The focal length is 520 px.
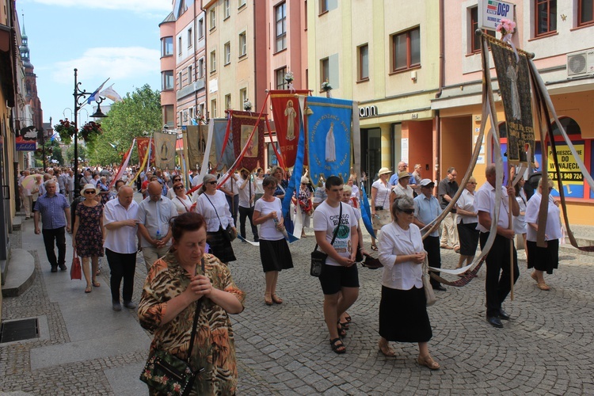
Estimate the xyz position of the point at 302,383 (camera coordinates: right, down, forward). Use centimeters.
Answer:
(5, 164, 462)

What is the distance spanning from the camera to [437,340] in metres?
5.57

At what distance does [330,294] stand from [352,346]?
62 centimetres

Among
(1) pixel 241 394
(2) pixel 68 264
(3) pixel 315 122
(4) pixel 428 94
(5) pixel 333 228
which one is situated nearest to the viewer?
(1) pixel 241 394

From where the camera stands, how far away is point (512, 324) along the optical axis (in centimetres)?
606

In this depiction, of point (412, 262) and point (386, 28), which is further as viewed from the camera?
point (386, 28)

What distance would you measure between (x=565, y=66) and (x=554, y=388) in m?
11.2

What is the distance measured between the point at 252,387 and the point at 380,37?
59.0 ft

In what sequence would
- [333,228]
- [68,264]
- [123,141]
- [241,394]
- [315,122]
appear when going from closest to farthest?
[241,394] < [333,228] < [315,122] < [68,264] < [123,141]

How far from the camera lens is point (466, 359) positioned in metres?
5.04

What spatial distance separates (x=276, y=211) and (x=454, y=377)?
11.6 ft

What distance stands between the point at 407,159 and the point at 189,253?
1732 cm

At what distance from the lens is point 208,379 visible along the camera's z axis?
2805 millimetres

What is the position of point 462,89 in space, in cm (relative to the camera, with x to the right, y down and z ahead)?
(531, -349, 1672)

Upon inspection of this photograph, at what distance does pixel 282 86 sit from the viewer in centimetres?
2862

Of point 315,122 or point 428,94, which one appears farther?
point 428,94

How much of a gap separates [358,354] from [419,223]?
3176mm

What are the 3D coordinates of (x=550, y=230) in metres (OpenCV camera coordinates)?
(3.69, 0.47, 7.59)

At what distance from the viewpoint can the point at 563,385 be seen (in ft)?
14.5

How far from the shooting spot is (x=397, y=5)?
19.3 meters

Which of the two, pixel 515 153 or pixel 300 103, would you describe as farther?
pixel 300 103

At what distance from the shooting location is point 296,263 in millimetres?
10078

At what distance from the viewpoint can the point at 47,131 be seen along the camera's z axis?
137 feet
